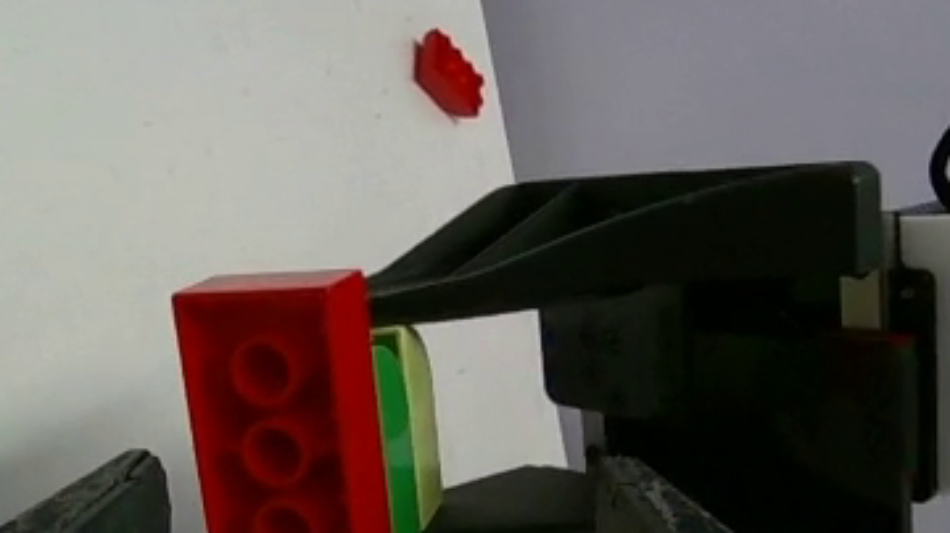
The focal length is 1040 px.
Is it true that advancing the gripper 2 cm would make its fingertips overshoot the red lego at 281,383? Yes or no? no
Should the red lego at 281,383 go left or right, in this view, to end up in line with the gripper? right
